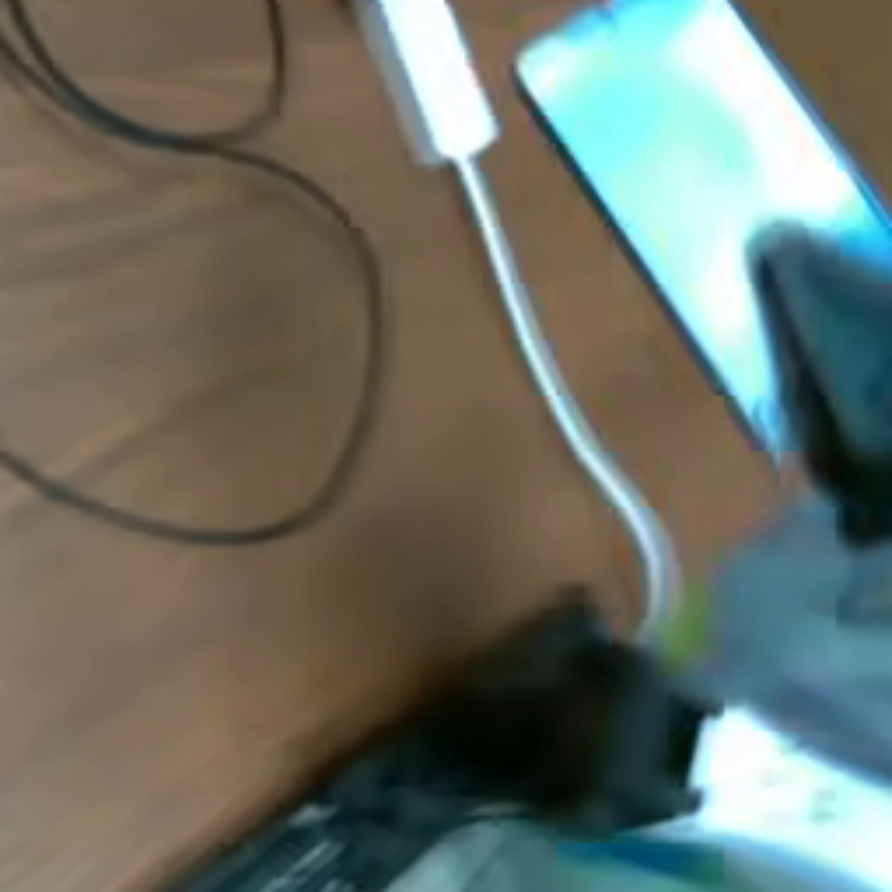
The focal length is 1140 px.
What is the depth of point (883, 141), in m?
0.900
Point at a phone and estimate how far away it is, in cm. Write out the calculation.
Location: (687, 131)
Endpoints: (638, 264), (825, 129)
Size in pixels = sqrt((825 - 638)^2 + (264 - 129)^2) = 231 px
Physical size ≈ 7.7 cm
Distance = focal length * physical size / size in pixels = 1140 * 7.7 / 231 = 38.0 cm
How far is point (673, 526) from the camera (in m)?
0.822
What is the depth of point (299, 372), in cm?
62.7
